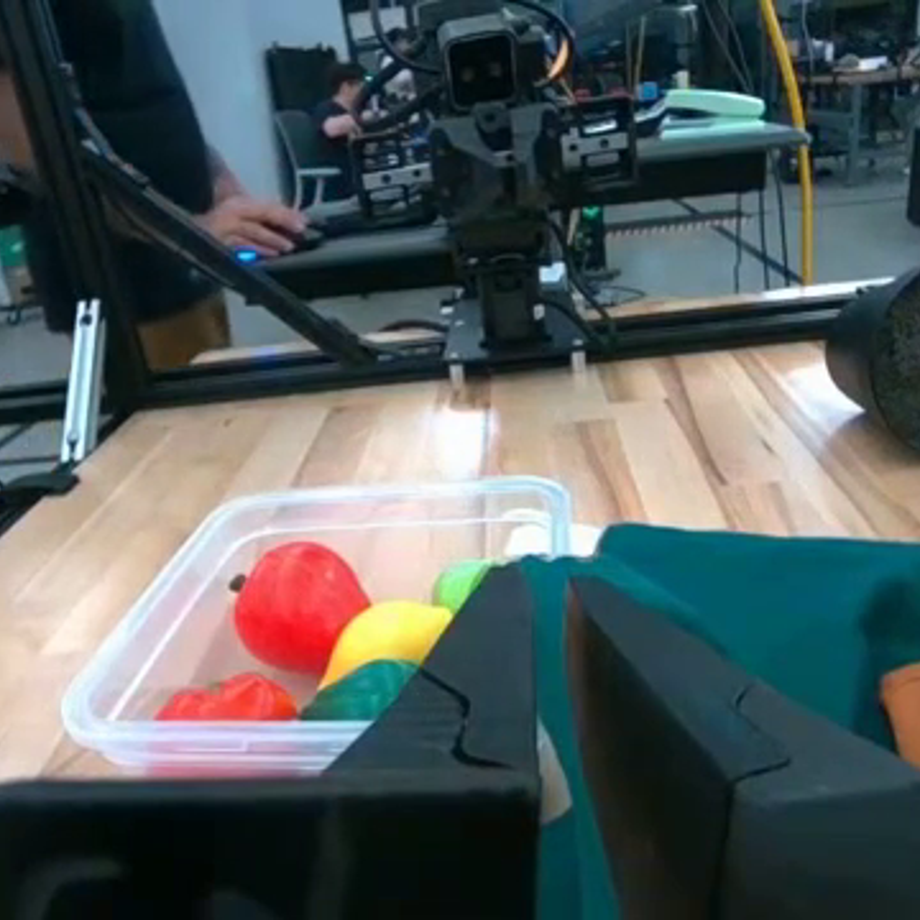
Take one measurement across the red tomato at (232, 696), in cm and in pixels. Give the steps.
Actual size: about 4.1 cm
Edges: (172, 696), (287, 696)
Size in the image = 287 - 172 = 115 px
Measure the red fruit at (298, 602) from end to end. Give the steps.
Actual size: about 5.5 cm
Edges: (261, 657), (333, 552)
Size in the image = sqrt((333 - 261)^2 + (657 - 552)^2) = 127 px
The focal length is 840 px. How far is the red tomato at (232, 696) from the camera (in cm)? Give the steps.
Depth = focal length * actual size / size in the image = 840 * 4.1 / 115 = 29.9 cm
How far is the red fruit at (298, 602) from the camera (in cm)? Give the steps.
Depth = focal length * actual size / size in the image = 840 * 5.5 / 127 = 36.4 cm
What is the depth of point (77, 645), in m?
0.432
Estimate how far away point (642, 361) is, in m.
0.728
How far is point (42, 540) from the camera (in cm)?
55.1
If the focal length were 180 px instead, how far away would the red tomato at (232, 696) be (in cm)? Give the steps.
Depth = focal length * actual size / size in the image = 180 * 4.1 / 115 = 6.4 cm
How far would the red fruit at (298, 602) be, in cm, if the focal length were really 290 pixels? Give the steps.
Depth = focal length * actual size / size in the image = 290 * 5.5 / 127 = 12.6 cm
